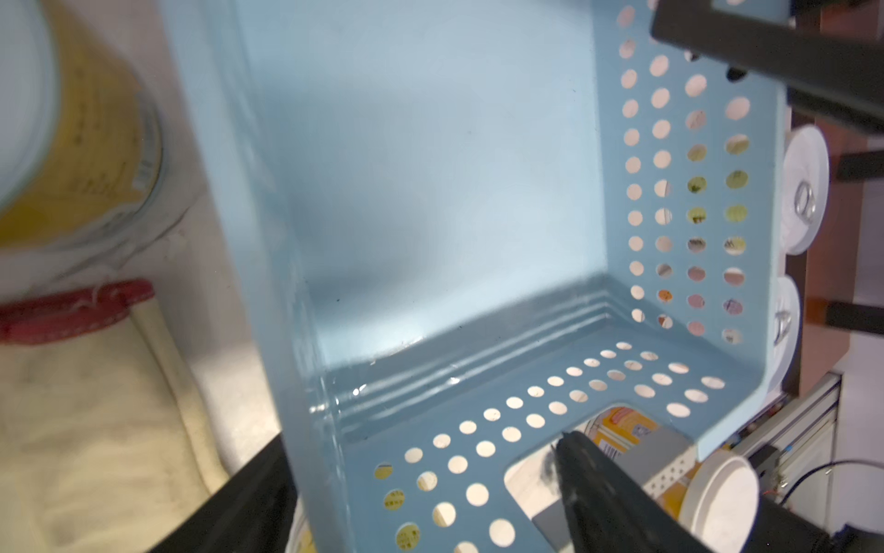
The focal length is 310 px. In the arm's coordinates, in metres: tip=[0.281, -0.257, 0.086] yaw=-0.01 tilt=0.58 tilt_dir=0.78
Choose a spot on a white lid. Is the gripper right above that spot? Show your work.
White lid: at (719, 505)
Where the gripper would land: (379, 371)
Offset right in the picture ≈ 0.173 m
Offset up in the picture ≈ -0.075 m
Picture right, in the arm's axes = (cos(yaw), sin(yaw)) = (cos(-0.01), sin(-0.01)) = (1.000, -0.010)
Picture up, in the arm's axes = (-sin(yaw), cos(yaw)) = (0.010, 1.000)
Move = offset right × picture right + offset up × picture up = 0.173 × (1.000, -0.010) + (-0.075) × (0.010, 1.000) = (0.172, -0.077) m
Target = tip + move = (0.281, -0.257) + (0.172, -0.077) = (0.453, -0.334) m
Length of the move = √(0.172² + (-0.077)²) = 0.188 m
Lined up (within 0.02 m)? 0.188 ≥ 0.02, so no
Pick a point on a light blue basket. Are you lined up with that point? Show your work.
Light blue basket: at (443, 233)
Where the gripper would land: (379, 371)
Offset right in the picture ≈ 0.034 m
Offset up in the picture ≈ 0.064 m
Picture right, in the arm's axes = (cos(yaw), sin(yaw)) = (cos(-0.01), sin(-0.01)) = (1.000, -0.010)
Picture up, in the arm's axes = (-sin(yaw), cos(yaw)) = (0.010, 1.000)
Move = offset right × picture right + offset up × picture up = 0.034 × (1.000, -0.010) + 0.064 × (0.010, 1.000) = (0.035, 0.064) m
Target = tip + move = (0.281, -0.257) + (0.035, 0.064) = (0.316, -0.193) m
Length of the move = √(0.035² + 0.064²) = 0.073 m
Lined up (within 0.02 m)? 0.073 ≥ 0.02, so no
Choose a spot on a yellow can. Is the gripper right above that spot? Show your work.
Yellow can: at (81, 143)
Where the gripper would land: (379, 371)
Offset right in the picture ≈ -0.081 m
Offset up in the picture ≈ 0.079 m
Picture right, in the arm's axes = (cos(yaw), sin(yaw)) = (cos(-0.01), sin(-0.01)) = (1.000, -0.010)
Picture up, in the arm's axes = (-sin(yaw), cos(yaw)) = (0.010, 1.000)
Move = offset right × picture right + offset up × picture up = -0.081 × (1.000, -0.010) + 0.079 × (0.010, 1.000) = (-0.080, 0.080) m
Target = tip + move = (0.281, -0.257) + (-0.080, 0.080) = (0.201, -0.177) m
Length of the move = √((-0.080)² + 0.080²) = 0.113 m
Lined up (within 0.02 m)? 0.113 ≥ 0.02, so no
